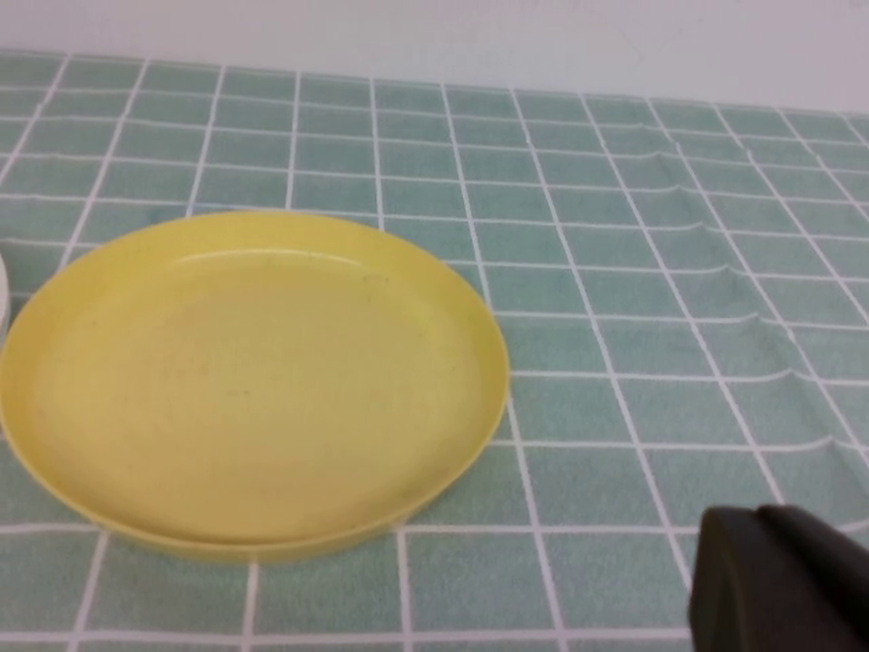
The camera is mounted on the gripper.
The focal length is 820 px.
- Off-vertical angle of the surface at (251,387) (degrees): 90 degrees
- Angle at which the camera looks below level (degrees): 40 degrees
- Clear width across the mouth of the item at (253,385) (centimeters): 18.2 centimetres
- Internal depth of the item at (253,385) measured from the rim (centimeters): 1.5 centimetres
